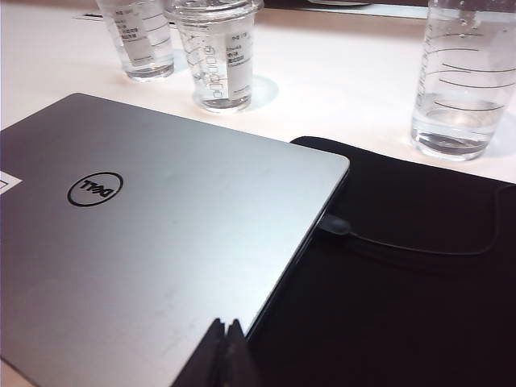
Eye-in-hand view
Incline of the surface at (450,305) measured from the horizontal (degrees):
0
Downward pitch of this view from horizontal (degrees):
41
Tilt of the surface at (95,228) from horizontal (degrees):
1
